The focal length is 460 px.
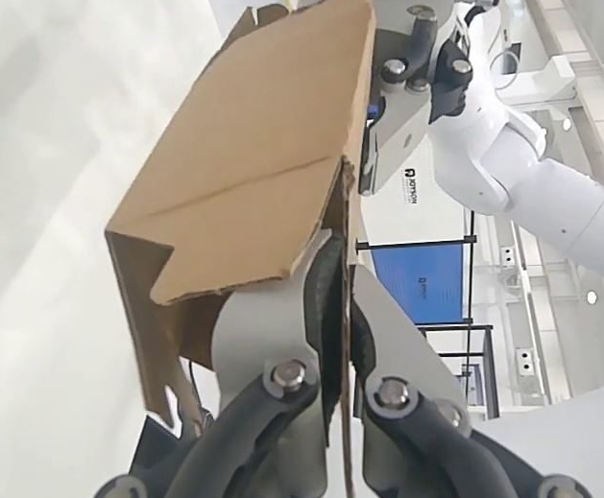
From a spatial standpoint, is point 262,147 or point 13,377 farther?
point 13,377

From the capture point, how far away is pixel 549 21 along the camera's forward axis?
5505 millimetres

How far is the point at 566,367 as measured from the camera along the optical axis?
15.521 feet

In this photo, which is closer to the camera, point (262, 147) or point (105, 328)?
point (262, 147)

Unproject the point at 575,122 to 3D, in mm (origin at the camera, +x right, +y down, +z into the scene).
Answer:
(3415, -1598, 5466)

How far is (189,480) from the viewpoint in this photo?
0.07 metres

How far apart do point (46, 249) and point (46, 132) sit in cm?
7.6

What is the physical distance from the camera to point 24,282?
290 millimetres

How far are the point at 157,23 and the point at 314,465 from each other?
459 millimetres

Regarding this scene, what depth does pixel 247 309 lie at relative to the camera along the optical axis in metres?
0.10

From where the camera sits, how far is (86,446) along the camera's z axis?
328mm

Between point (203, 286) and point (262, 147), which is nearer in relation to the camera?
point (203, 286)

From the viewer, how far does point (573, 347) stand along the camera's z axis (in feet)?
15.64

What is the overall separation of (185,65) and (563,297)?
5.61 metres

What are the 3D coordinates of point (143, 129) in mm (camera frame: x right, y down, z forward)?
(-138, -105, 420)

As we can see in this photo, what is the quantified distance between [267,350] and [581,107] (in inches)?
259.50

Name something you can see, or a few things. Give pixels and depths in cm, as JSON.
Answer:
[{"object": "cardboard wall", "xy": [261, 163], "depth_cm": 12.4}]

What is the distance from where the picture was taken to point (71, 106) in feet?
1.11
